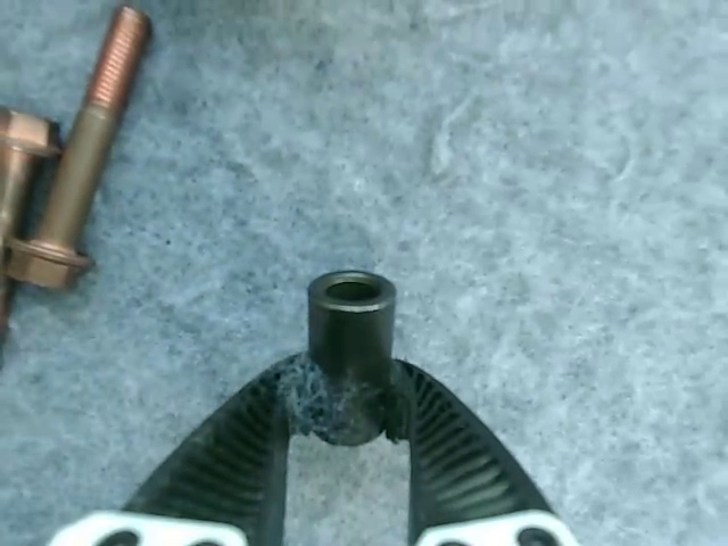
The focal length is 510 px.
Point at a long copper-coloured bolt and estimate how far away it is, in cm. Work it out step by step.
Position in the image: (49, 262)
Edges: (37, 283), (151, 31)
Apparent size = sqrt((151 - 37)**2 + (283 - 31)**2) = 277 px
Actual size ~ 7.1 cm
Depth = focal length * actual size / apparent size = 510 * 7.1 / 277 = 13.1 cm
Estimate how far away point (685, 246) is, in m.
0.14
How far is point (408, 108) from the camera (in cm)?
13.6
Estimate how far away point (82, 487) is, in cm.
13.8
